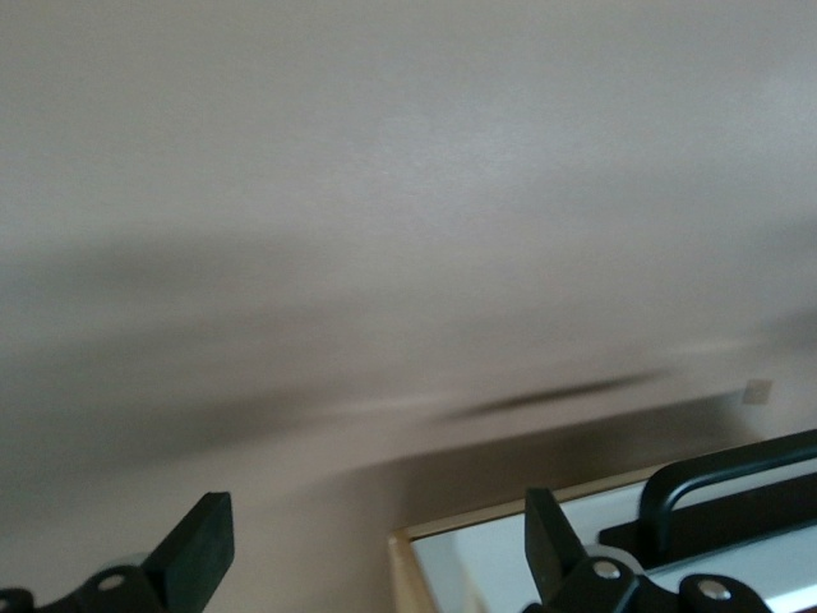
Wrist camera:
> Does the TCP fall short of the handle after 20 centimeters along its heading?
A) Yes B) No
B)
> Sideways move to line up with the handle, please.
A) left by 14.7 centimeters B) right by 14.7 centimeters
B)
